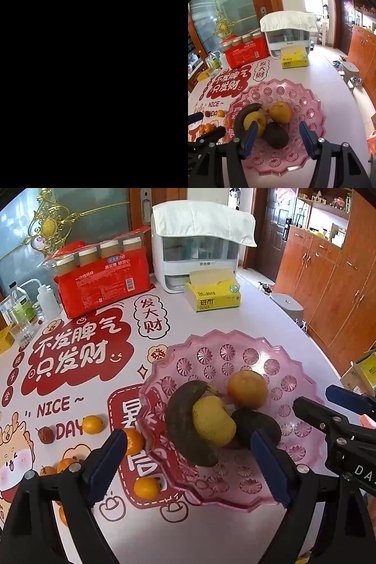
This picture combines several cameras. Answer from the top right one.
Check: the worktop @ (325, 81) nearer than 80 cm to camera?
Yes
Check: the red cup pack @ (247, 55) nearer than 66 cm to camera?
Yes
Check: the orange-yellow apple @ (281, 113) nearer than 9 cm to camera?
No
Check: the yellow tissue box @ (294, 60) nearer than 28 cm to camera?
No
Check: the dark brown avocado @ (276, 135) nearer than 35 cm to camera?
Yes
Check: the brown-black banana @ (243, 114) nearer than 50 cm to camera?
Yes
